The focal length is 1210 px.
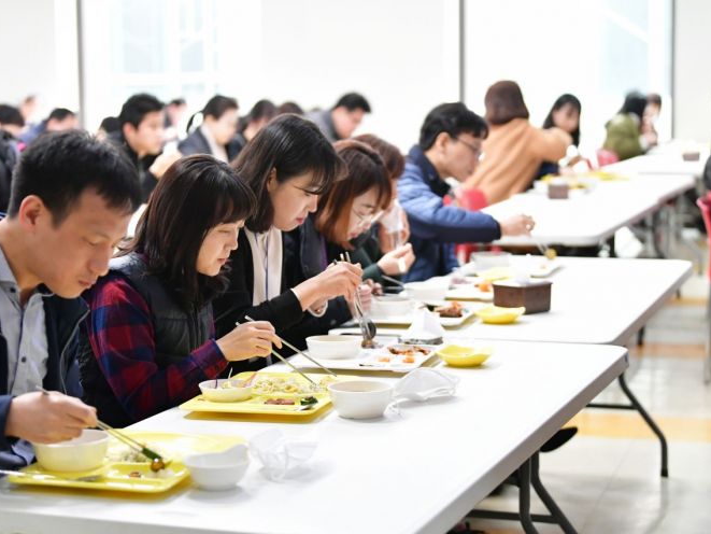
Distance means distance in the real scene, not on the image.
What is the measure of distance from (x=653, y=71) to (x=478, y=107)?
7.38ft

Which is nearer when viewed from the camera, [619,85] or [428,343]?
[428,343]

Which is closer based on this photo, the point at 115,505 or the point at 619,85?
the point at 115,505

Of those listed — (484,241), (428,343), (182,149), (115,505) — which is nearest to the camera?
(115,505)

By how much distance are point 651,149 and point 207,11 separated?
445cm

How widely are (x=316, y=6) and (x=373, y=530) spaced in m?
10.3

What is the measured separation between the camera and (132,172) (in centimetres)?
192

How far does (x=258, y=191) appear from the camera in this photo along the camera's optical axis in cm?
297

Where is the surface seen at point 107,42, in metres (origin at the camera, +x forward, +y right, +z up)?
(11.75, -2.42, 2.18)

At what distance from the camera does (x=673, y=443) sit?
15.1 feet

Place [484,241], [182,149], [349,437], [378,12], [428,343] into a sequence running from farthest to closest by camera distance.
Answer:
1. [378,12]
2. [182,149]
3. [484,241]
4. [428,343]
5. [349,437]

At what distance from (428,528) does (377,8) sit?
10.1 m

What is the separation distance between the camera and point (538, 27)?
11.9 meters

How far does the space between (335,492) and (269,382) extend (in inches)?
26.5

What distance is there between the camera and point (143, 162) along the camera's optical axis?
22.5ft

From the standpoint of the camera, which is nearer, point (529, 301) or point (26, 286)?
point (26, 286)

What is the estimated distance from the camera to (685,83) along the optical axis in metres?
12.3

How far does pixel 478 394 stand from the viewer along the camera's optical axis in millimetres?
2400

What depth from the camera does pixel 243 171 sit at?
3.00 m

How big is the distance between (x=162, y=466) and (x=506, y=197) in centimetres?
511

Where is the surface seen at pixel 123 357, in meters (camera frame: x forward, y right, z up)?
(2.31, -0.45, -0.17)

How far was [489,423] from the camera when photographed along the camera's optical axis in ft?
7.09

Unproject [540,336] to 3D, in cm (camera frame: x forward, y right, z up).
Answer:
(301, 46, -17)
